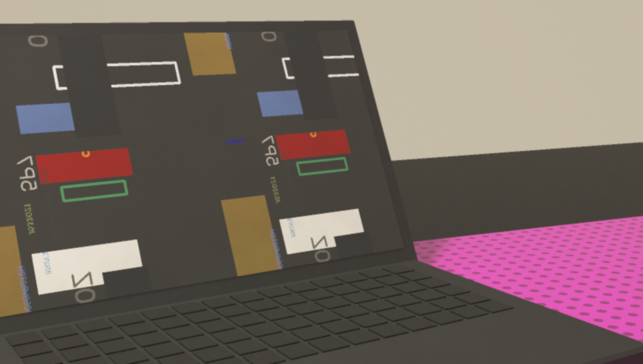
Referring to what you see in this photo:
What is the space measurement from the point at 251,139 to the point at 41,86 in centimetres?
13.8

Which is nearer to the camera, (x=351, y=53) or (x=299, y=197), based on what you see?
(x=299, y=197)

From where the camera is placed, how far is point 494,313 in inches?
20.24

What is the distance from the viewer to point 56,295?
0.507 metres

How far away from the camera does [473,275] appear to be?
2.075 feet

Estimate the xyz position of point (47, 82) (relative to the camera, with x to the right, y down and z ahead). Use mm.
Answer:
(-166, -60, 542)

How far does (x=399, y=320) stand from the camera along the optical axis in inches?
19.81

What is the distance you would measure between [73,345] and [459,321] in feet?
0.688

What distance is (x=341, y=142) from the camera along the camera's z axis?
63.1 cm

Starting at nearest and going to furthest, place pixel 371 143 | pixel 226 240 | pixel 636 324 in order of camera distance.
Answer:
1. pixel 636 324
2. pixel 226 240
3. pixel 371 143

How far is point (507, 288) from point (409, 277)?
0.070 metres

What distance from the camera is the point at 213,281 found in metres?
0.554

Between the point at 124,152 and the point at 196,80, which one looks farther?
the point at 196,80

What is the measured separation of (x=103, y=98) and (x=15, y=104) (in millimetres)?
53

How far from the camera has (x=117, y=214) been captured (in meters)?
0.538

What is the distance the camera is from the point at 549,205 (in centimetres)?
386.5

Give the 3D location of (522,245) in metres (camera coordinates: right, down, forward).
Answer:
(0.161, 0.051, 0.716)
